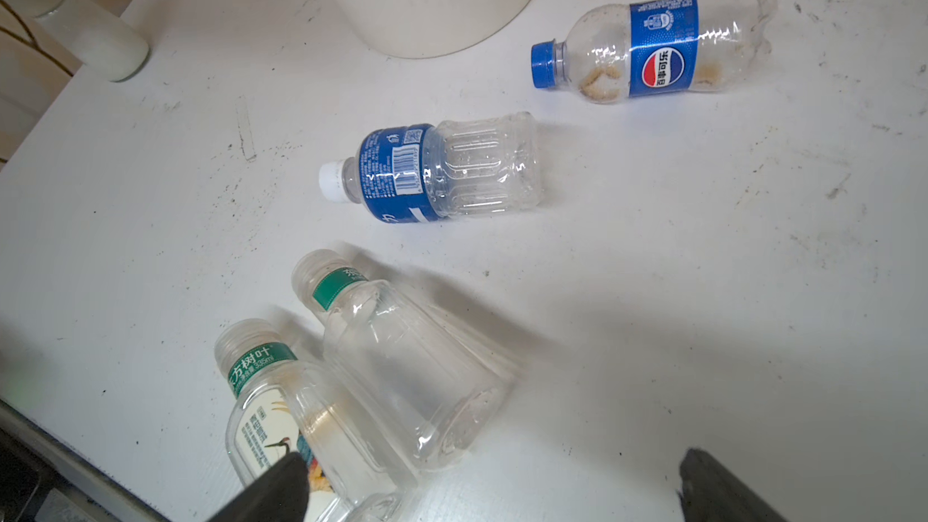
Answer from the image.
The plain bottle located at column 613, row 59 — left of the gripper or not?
no
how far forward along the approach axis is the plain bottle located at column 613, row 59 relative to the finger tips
roughly 227 millimeters
